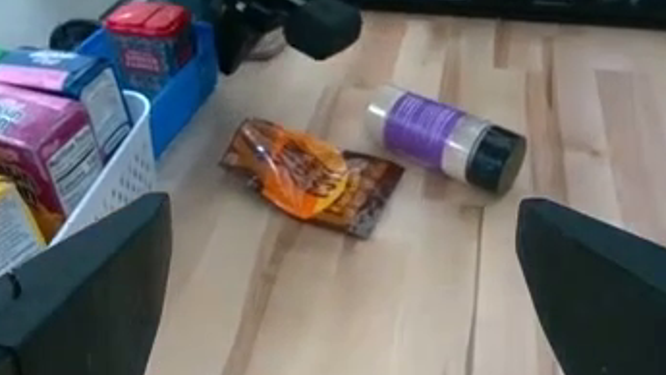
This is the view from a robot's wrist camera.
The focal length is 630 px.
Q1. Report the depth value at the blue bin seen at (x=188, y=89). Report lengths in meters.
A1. 0.522 m.

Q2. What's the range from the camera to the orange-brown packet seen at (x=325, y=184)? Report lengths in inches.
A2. 17.7 in.

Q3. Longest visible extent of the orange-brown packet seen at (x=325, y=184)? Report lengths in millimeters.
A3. 117 mm.

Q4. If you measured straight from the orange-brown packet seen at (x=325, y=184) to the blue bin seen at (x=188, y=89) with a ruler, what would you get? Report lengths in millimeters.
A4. 149 mm.

